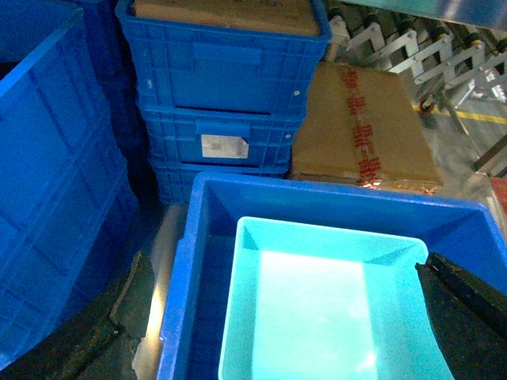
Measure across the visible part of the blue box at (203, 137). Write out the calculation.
True span ≈ 28.5 cm
Opposite edges: (149, 134), (291, 143)
Apparent span = √((291 − 149)² + (143 − 134)²) = 142 px
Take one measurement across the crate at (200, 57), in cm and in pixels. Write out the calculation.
True span ≈ 29.9 cm
Opposite edges: (132, 57), (321, 57)
Apparent span = 321 − 132 = 189 px
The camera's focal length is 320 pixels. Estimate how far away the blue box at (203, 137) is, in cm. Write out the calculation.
Depth = focal length × true span / apparent span = 320 × 28.5 / 142 = 64.2 cm
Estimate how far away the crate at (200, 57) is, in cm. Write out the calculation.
Depth = focal length × true span / apparent span = 320 × 29.9 / 189 = 50.6 cm
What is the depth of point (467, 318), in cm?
8.2
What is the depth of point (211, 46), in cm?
47.7
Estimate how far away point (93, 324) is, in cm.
7.0
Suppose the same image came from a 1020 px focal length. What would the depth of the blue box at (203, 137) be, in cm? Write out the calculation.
Depth = focal length × true span / apparent span = 1020 × 28.5 / 142 = 204.7 cm
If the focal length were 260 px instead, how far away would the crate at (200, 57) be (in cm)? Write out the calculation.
Depth = focal length × true span / apparent span = 260 × 29.9 / 189 = 41.1 cm
